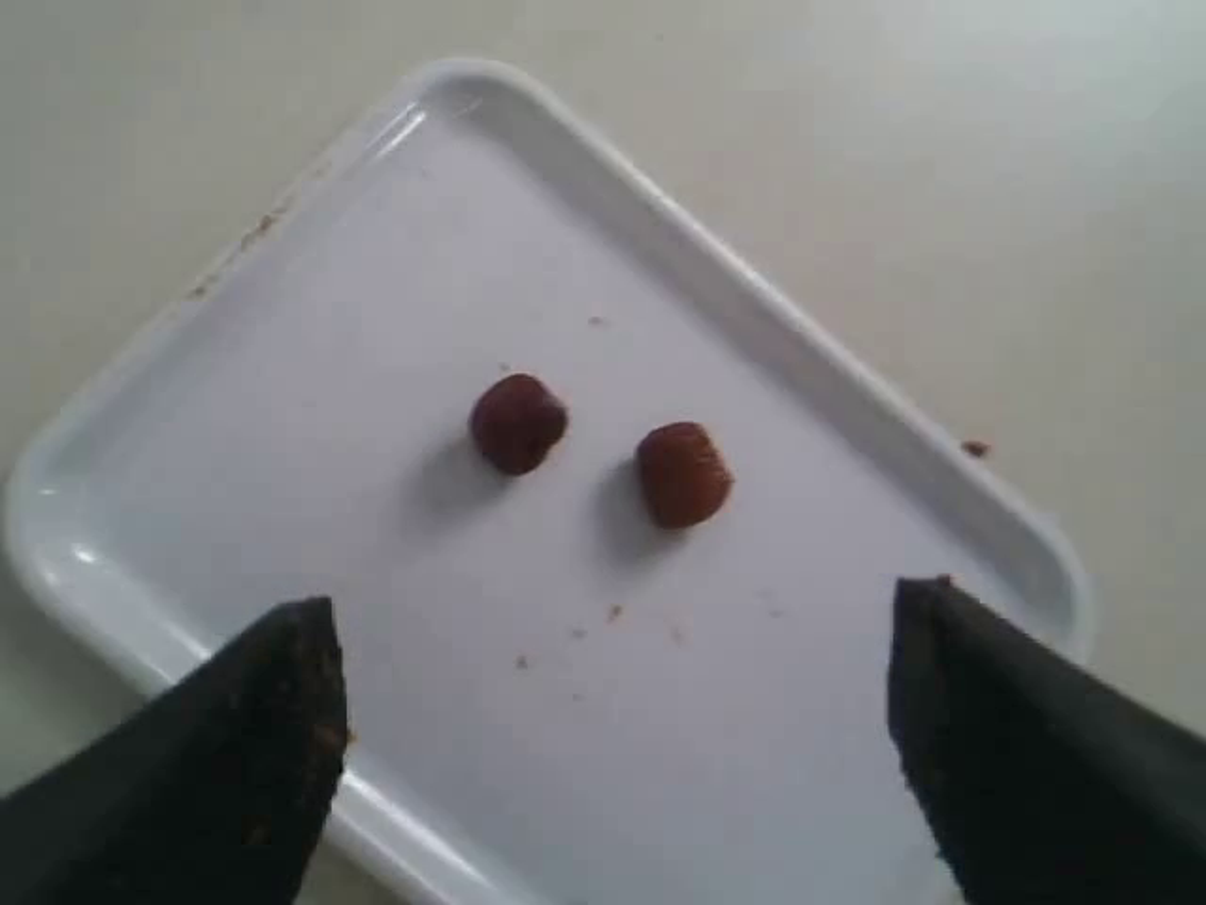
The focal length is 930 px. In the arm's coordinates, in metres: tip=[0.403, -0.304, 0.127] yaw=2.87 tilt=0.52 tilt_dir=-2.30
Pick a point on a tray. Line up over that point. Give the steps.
Tray: pixel (681, 745)
Where the gripper would land: (477, 578)
Gap right in the image ≈ 0.057 m
Gap up in the image ≈ -0.047 m
Image right, in the arm's axes = (cos(yaw), sin(yaw)) = (cos(2.87), sin(2.87)) = (-0.963, 0.268)
Image up, in the arm's axes = (-sin(yaw), cos(yaw)) = (-0.268, -0.963)
Move = gap right × image right + gap up × image up = 0.057 × (-0.963, 0.268) + (-0.047) × (-0.268, -0.963) = (-0.042, 0.061) m
Target = tip + move = (0.403, -0.304) + (-0.042, 0.061) = (0.361, -0.243) m
Length of the move = √((-0.042)² + 0.061²) = 0.074 m
Lined up before moving (within 0.02 m)? 0.074 ≥ 0.02, so no
